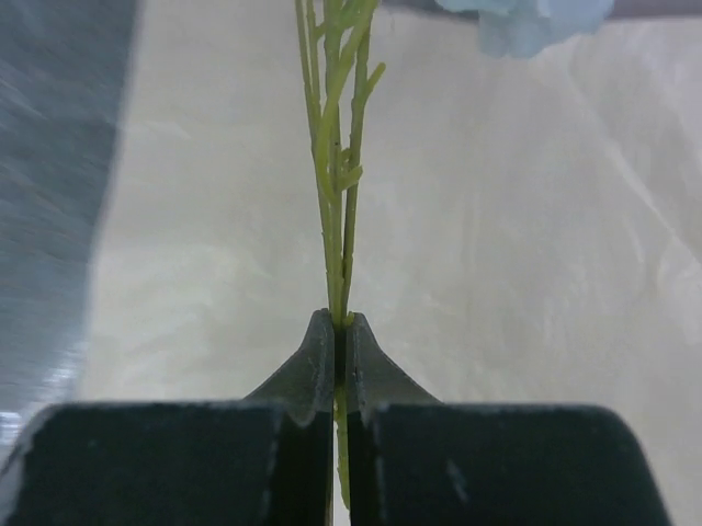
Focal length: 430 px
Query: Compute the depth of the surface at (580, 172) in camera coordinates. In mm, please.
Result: 345 millimeters
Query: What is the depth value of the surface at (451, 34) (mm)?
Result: 346 millimeters
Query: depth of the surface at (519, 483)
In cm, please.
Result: 3 centimeters
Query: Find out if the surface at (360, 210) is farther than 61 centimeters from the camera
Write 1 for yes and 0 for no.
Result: 0
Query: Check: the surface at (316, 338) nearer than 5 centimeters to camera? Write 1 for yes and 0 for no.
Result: 0
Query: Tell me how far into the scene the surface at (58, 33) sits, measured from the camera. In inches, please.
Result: 12 inches
